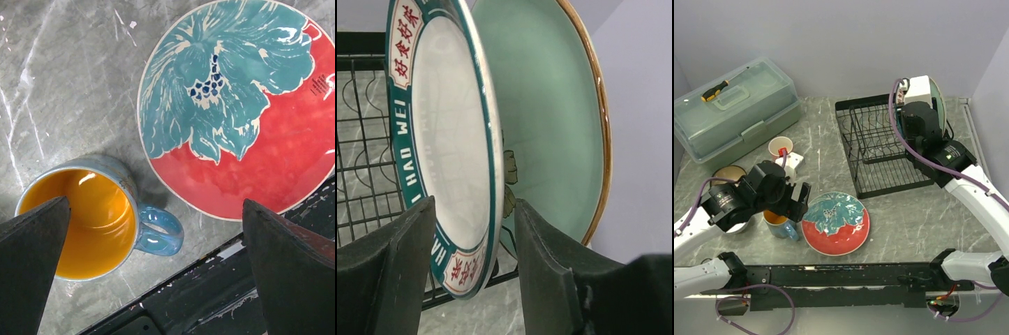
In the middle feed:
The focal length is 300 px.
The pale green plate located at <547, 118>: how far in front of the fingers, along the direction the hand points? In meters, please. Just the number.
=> 0.054
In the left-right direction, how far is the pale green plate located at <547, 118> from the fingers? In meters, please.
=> 0.042 to the right
